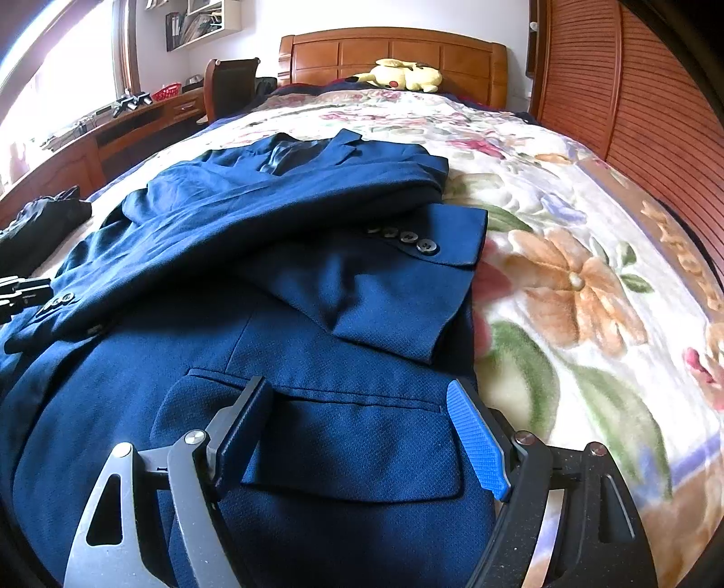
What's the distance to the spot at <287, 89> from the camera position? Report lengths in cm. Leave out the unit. 127.6
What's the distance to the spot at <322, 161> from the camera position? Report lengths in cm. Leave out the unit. 35.2
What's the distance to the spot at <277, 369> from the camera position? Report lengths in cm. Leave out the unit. 12.2
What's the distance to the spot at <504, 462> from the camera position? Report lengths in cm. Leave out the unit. 6.2
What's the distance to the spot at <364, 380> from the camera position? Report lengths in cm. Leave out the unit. 12.0
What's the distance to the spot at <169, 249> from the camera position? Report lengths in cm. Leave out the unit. 15.4
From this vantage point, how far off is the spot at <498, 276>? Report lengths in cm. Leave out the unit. 18.3
